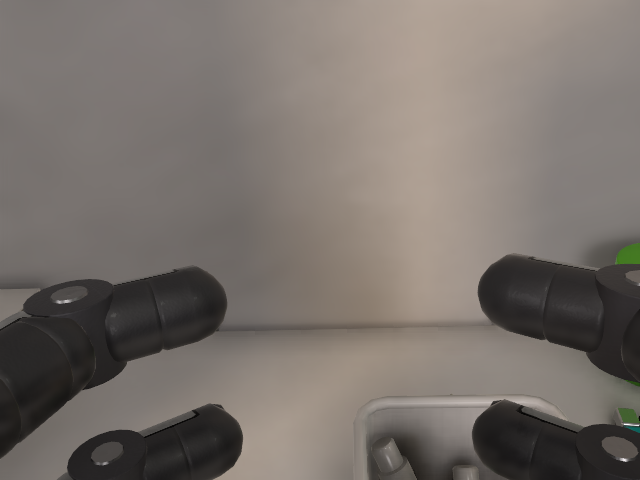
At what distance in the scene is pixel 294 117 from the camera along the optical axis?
1.367 ft

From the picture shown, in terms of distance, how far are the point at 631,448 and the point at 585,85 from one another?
35.2cm

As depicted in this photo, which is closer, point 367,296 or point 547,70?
point 547,70

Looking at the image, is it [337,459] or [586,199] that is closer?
[337,459]

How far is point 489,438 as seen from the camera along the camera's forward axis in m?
0.120

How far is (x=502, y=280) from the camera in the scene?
10.7 cm

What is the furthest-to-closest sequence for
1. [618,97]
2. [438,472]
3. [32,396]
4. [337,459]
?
[618,97], [337,459], [438,472], [32,396]

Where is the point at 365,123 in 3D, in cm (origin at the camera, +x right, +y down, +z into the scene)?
(3.5, -8.9, 41.7)

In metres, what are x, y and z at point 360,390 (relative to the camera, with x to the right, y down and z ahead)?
(0.032, 0.118, 0.428)

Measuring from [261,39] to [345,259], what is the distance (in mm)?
191

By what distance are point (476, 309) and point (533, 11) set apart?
0.813 feet

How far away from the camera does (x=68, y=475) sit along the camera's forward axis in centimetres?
11.1

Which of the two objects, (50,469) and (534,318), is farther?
(50,469)

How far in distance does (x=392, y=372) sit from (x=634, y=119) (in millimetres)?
267

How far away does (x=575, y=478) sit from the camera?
10.9 centimetres

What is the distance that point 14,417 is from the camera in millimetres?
82

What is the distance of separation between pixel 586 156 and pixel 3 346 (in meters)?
0.429

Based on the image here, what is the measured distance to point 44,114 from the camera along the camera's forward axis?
0.424 metres

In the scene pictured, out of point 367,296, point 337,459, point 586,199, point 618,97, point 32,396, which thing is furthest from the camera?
point 367,296

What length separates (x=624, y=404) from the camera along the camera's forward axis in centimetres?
40.0

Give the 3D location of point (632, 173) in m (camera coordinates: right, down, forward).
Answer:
(0.244, -0.052, 0.426)

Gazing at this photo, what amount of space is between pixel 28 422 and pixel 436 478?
19.8 centimetres

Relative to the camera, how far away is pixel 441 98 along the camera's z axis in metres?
0.405
